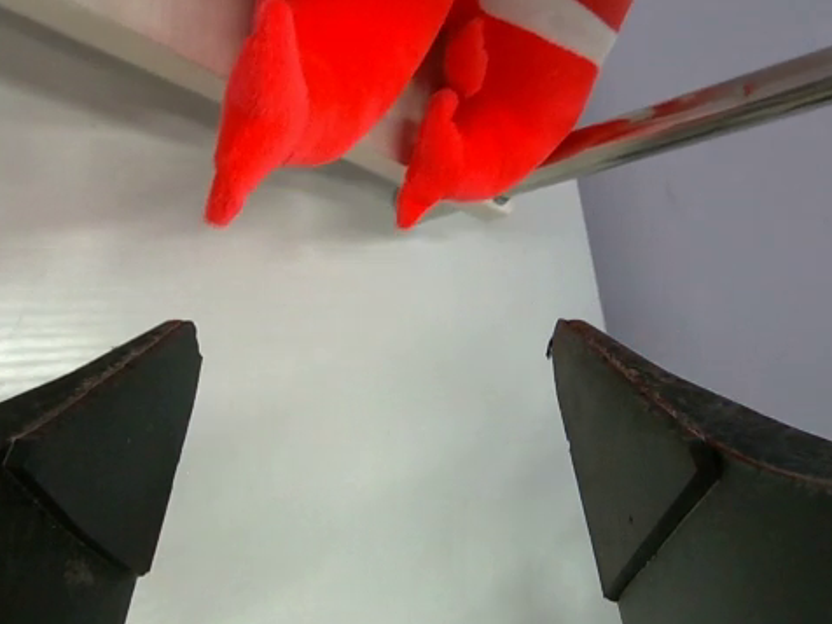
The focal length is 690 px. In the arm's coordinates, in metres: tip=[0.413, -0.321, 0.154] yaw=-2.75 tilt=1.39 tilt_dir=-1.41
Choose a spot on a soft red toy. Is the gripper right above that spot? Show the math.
Soft red toy: pixel (542, 4)
Where the gripper would land: (60, 406)
Offset right in the picture ≈ 0.125 m
Offset up in the picture ≈ 0.184 m
Picture right, in the arm's axes = (cos(yaw), sin(yaw)) = (cos(-2.75), sin(-2.75)) = (-0.924, -0.382)
Picture up, in the arm's axes = (-sin(yaw), cos(yaw)) = (0.382, -0.924)
Move = offset right * picture right + offset up * picture up = 0.125 * (-0.924, -0.382) + 0.184 * (0.382, -0.924) = (-0.045, -0.218) m
Target = tip + move = (0.413, -0.321) + (-0.045, -0.218) = (0.368, -0.539) m
Distance to move = sqrt((-0.045)^2 + (-0.218)^2) = 0.223 m
Lined up (within 0.02 m)? 0.223 >= 0.02, so no
